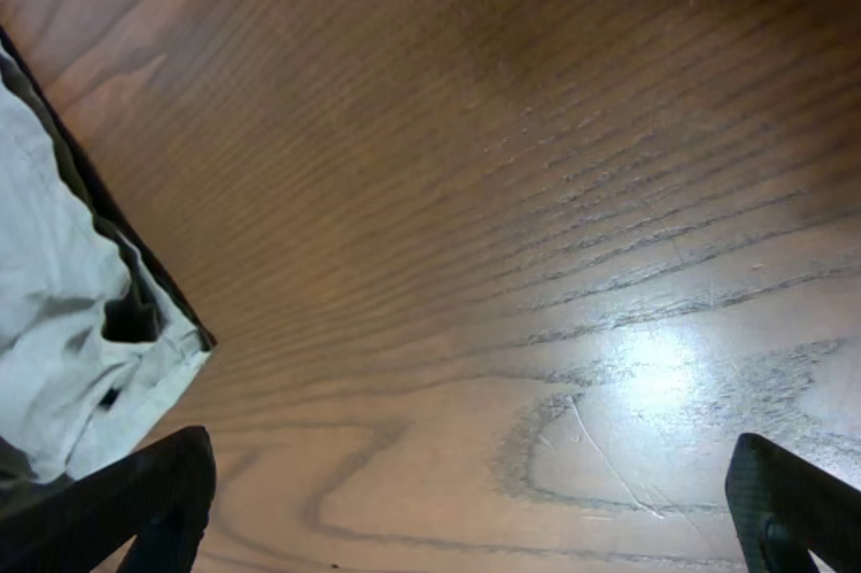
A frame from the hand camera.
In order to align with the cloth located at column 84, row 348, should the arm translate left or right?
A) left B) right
A)
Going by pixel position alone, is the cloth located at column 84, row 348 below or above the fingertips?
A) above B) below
A)
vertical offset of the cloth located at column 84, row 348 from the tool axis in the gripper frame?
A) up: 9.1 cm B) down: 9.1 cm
B)
